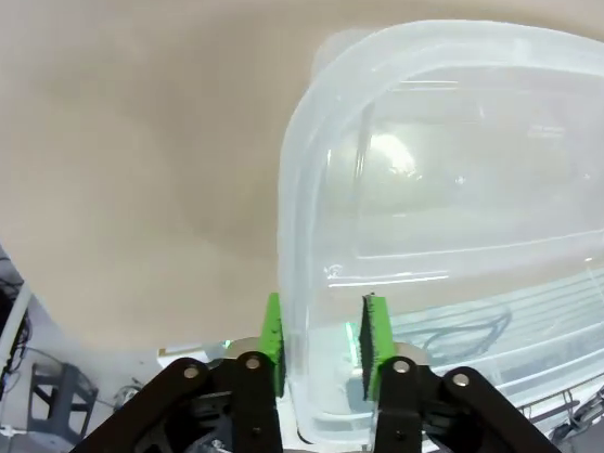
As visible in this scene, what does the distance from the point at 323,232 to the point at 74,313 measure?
19.5cm

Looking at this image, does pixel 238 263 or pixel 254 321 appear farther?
pixel 254 321

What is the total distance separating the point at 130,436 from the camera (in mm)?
80

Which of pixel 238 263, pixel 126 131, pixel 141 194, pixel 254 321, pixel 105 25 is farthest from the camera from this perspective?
pixel 254 321

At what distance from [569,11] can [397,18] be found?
4.06 inches

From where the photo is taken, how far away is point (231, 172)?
19.9 cm

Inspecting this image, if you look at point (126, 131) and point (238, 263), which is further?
point (238, 263)

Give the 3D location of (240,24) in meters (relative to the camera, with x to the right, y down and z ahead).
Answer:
(-0.027, -0.087, 0.152)

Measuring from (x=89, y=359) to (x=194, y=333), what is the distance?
6.290ft

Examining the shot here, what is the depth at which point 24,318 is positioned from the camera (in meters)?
1.318

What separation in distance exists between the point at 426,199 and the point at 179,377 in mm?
169

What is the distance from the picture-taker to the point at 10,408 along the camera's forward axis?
190.3 centimetres

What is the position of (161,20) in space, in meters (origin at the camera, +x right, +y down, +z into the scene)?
(-0.061, -0.089, 0.146)

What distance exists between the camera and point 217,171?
7.76 inches

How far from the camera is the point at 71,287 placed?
239 mm

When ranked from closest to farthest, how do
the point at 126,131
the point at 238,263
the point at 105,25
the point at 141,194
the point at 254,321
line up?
the point at 105,25 < the point at 126,131 < the point at 141,194 < the point at 238,263 < the point at 254,321

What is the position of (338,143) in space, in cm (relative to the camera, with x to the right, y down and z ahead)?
(1.8, -4.1, 19.3)

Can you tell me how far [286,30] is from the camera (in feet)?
0.512

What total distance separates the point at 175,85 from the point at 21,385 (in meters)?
2.483

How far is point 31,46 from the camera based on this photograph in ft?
0.459

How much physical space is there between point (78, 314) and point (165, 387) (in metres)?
0.209

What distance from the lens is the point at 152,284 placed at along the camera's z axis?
0.243 metres
